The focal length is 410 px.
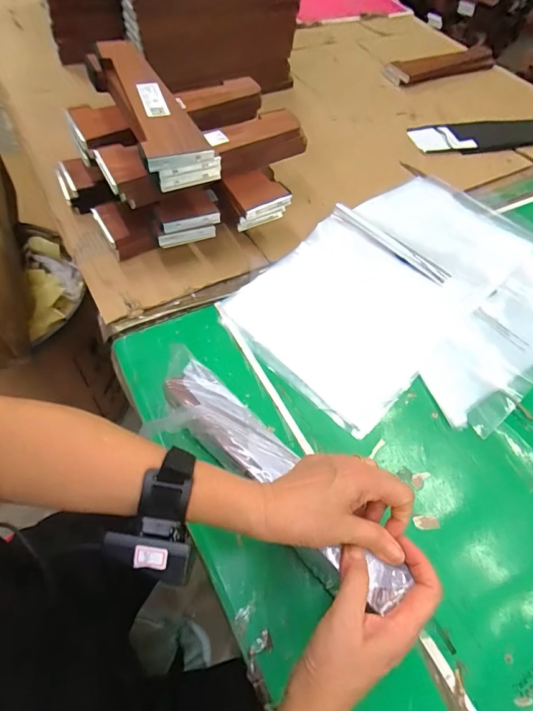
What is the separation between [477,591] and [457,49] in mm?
1237

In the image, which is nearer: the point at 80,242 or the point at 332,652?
the point at 332,652

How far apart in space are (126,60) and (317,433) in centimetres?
58.7

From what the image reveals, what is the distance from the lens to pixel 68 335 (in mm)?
805

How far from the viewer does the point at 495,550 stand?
1.431 ft

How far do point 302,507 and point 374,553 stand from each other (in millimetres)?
83

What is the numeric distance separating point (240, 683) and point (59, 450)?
37.2 centimetres

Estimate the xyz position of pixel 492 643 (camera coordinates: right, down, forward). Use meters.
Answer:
(0.212, 0.270, 0.386)

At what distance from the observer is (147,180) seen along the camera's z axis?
52.9 centimetres

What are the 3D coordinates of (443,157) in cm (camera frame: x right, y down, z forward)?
(35.1, -39.5, 81.8)

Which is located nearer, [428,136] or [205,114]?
[205,114]

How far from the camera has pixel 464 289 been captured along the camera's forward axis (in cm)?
62.5

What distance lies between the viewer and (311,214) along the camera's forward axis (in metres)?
0.710

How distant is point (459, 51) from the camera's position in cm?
104.0

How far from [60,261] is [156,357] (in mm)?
521

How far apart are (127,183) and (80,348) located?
0.433 meters

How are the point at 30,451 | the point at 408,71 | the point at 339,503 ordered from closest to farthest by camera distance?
the point at 30,451 < the point at 339,503 < the point at 408,71

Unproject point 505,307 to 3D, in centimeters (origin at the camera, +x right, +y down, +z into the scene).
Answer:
(36.2, -7.3, 62.4)

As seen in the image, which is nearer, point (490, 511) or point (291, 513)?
point (291, 513)

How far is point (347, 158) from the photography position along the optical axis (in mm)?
811

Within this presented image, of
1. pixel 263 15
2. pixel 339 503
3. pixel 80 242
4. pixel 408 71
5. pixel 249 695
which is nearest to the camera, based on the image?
pixel 339 503

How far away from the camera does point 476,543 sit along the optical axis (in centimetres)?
43.9

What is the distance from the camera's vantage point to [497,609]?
40.3cm
